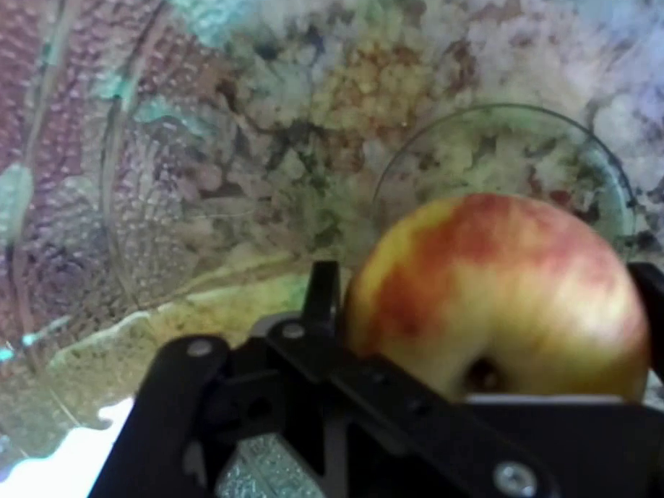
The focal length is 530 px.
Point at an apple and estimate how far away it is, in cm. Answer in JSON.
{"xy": [494, 301], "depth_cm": 12.3}
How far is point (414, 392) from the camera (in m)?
0.089
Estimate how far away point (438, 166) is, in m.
0.181
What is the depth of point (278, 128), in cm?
18.5
